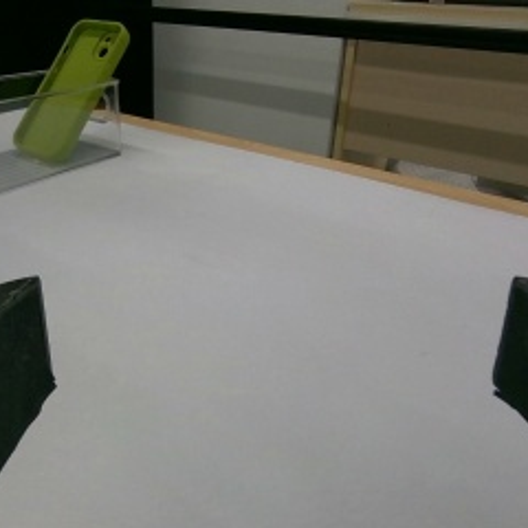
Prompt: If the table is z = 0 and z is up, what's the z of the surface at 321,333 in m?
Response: 0.000

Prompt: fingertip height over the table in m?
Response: 0.097

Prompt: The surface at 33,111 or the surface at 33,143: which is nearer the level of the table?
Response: surface at 33,143

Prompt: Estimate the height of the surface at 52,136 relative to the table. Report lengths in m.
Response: 0.037

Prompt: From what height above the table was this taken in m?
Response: 0.159

